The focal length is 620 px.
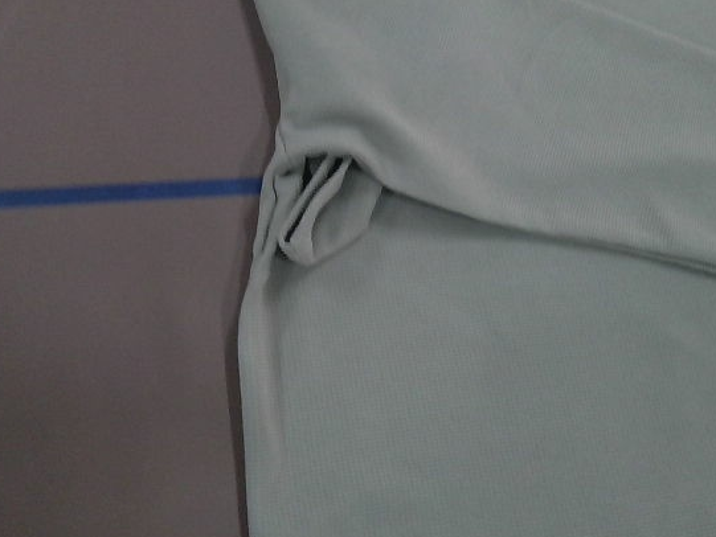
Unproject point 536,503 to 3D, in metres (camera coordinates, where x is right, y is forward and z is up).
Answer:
(0.074, 0.256, -0.097)

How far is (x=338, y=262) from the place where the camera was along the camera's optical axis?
255 mm

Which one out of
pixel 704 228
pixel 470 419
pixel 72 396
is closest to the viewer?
pixel 72 396

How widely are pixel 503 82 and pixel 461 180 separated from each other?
0.052 metres

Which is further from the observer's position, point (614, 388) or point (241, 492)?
point (614, 388)

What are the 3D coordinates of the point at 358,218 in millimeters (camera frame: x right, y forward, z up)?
(0, 257, 21)

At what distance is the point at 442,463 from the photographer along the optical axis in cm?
25.1

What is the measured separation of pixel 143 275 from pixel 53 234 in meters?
0.039

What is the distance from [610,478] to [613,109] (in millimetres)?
164

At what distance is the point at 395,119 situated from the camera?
262 mm

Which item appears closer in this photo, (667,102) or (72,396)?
(72,396)

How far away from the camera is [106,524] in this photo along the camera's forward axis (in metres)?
0.228

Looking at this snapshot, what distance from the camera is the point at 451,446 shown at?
25.3 centimetres

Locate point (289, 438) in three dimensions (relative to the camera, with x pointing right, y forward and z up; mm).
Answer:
(-27, 242, -67)

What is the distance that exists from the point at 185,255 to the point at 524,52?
0.176 meters

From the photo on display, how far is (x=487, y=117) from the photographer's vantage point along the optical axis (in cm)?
27.4

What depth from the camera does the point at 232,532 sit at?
23.4cm

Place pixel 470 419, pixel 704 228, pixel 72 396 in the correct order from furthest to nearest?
pixel 704 228, pixel 470 419, pixel 72 396

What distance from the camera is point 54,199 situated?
24.3 cm

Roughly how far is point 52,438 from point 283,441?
0.088 m

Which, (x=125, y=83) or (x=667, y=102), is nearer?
(x=125, y=83)

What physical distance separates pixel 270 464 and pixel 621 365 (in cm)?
15.6

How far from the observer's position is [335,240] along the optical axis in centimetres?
25.5
